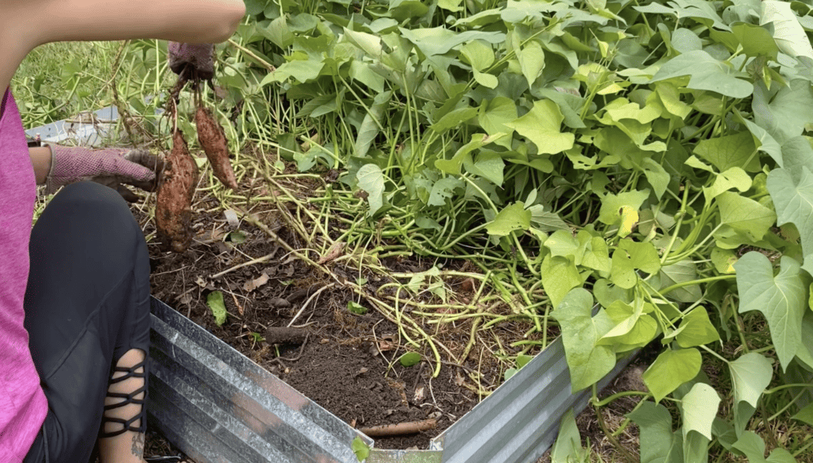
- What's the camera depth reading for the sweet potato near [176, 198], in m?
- The range from the camera to the sweet potato near [176, 198] is 1.75m.
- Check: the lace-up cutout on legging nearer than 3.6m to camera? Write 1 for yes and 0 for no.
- 1
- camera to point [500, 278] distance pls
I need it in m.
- The image puts point [500, 278] at a depth of 1.92m.
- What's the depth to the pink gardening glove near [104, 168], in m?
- In camera coordinates, the pink gardening glove near [104, 168] has a depth of 1.75m.
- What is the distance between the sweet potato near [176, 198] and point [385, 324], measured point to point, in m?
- The distance from the sweet potato near [176, 198] to point [385, 324] is 0.42m.
